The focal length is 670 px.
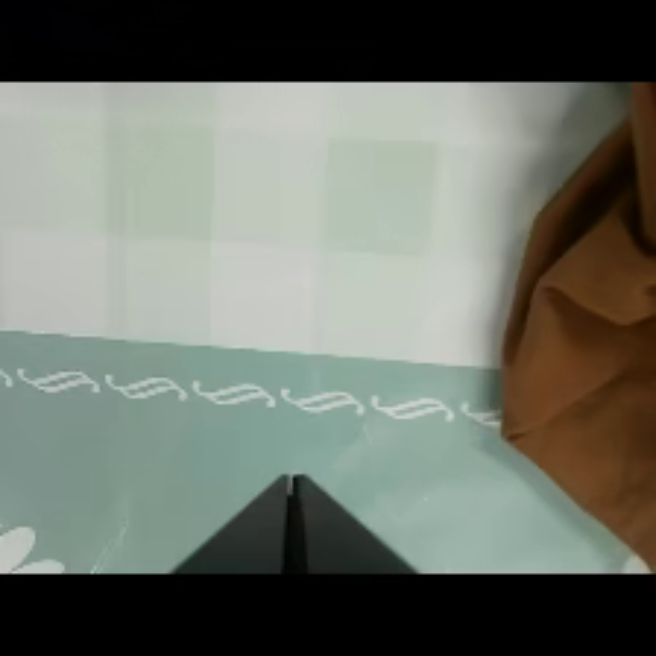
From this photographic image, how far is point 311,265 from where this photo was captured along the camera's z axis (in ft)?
0.849

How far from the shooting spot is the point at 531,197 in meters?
0.246

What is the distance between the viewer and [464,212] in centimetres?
24.9

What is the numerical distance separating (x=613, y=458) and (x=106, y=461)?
0.672ft

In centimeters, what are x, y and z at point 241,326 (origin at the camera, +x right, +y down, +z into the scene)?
(-1.7, -1.5, 26.8)

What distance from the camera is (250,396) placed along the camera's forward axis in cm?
27.6

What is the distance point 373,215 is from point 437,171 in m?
0.028

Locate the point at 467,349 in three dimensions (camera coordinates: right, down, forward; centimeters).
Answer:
(7.2, -0.6, 26.4)

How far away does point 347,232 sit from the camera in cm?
25.4

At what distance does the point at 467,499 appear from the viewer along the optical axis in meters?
0.281

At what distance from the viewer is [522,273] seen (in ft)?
0.810

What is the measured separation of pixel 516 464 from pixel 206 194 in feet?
0.538

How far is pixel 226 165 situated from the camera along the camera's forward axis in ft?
0.822

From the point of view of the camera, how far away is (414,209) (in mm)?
250

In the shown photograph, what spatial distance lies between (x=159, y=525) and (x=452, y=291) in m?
0.160

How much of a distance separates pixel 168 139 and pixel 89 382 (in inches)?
4.07

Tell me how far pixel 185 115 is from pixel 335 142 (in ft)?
0.182

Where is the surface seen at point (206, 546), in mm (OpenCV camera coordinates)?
(-17, 38, 142)
